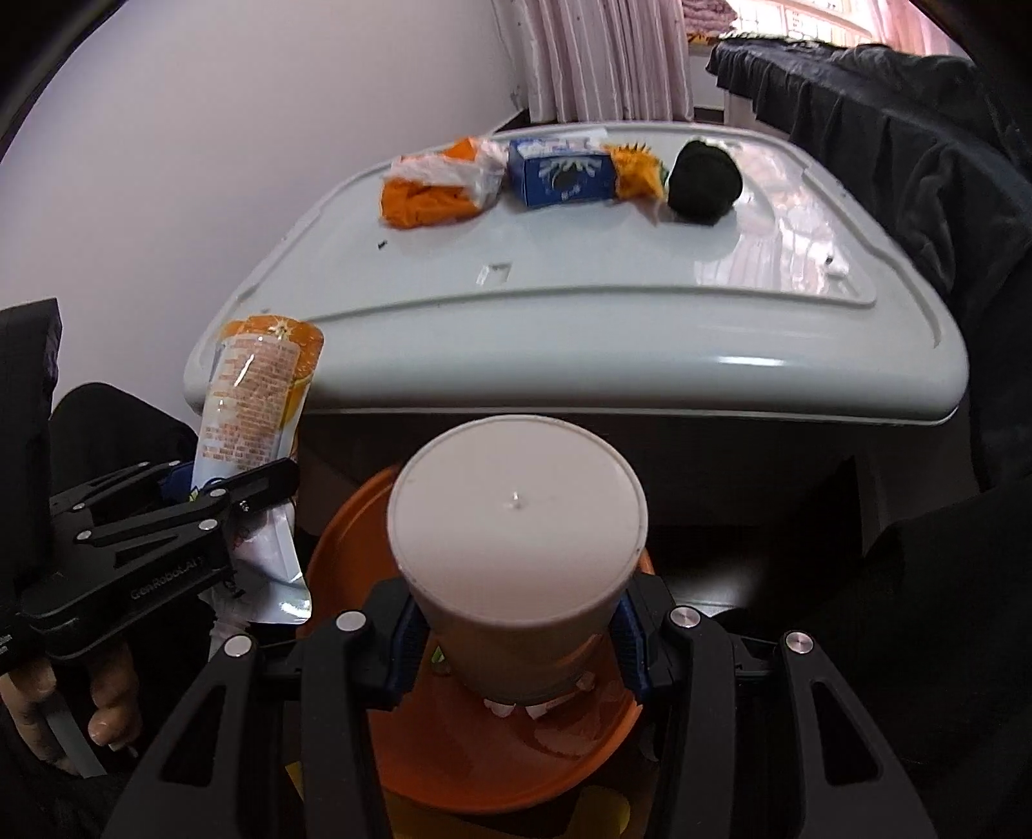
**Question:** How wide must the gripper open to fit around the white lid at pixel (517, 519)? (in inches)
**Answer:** 1.8 in

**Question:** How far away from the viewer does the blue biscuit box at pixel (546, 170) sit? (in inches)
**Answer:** 9.7 in

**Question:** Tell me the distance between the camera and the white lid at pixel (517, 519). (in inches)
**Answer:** 2.7 in

